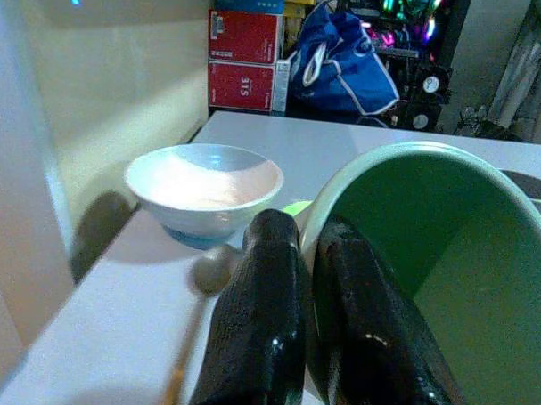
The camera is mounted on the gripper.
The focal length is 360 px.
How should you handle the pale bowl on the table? Grip it gently by the rim and keep it level so it doesn't tip or get knocked.
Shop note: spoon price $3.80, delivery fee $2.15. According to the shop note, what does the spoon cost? The spoon costs $3.80.
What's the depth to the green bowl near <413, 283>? Around 140 millimetres.
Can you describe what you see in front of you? I see a white table with a pale bowl and a spoon on it, and a green container right at my dark gripper fingers. Towards the back there are red boxes, a blue bag and some electronics with colourful lights. A plain wall runs along the left side.
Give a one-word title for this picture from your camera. Tabletop
